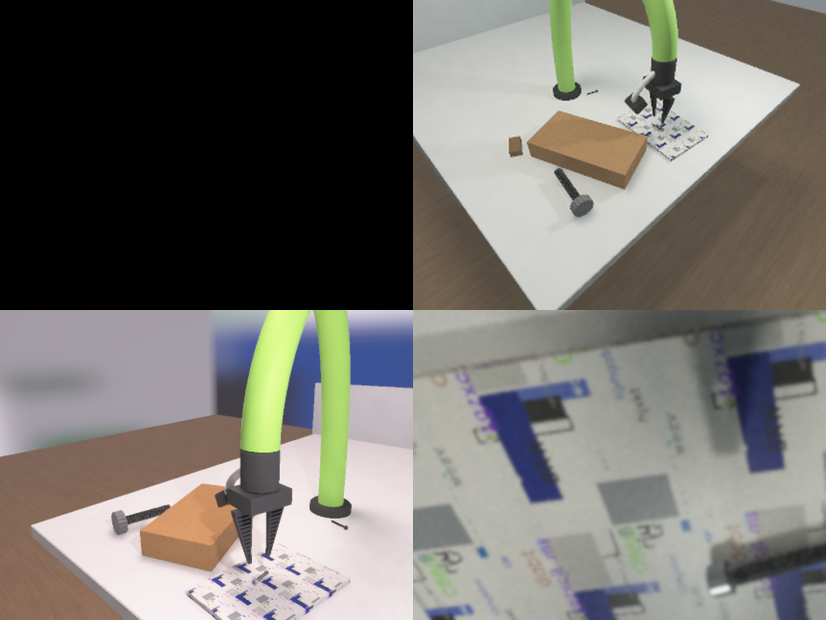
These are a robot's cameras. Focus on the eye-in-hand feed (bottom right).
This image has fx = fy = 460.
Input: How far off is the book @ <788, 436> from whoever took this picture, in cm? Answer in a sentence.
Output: The z-distance from the camera to the book @ <788, 436> is 10 cm.
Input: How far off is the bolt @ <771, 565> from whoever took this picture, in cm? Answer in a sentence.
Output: The z-distance from the camera to the bolt @ <771, 565> is 11 cm.
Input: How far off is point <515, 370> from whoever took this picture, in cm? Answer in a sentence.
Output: The z-distance from the camera to point <515, 370> is 12 cm.
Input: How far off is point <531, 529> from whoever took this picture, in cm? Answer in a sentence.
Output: The z-distance from the camera to point <531, 529> is 13 cm.
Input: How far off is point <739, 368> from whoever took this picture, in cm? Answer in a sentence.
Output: The z-distance from the camera to point <739, 368> is 10 cm.
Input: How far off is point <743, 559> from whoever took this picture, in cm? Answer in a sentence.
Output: The z-distance from the camera to point <743, 559> is 12 cm.
